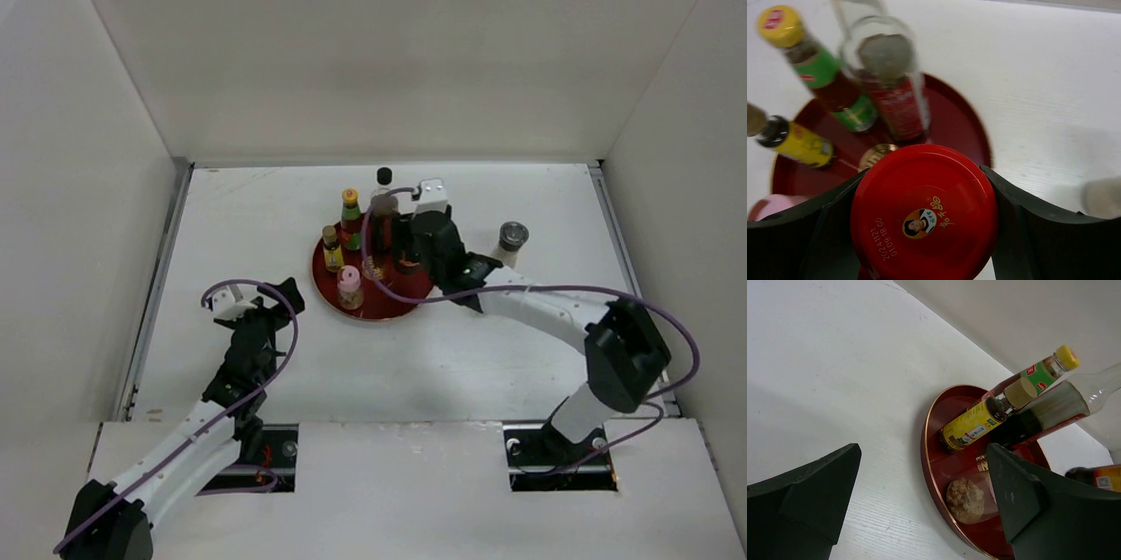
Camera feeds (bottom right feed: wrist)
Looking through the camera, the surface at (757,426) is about 0.224 m away.
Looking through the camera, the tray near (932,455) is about 0.330 m away.
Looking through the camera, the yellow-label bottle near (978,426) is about 0.294 m away.
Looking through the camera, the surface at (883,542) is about 0.240 m away.
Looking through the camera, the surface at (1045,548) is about 0.075 m away.
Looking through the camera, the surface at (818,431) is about 0.256 m away.
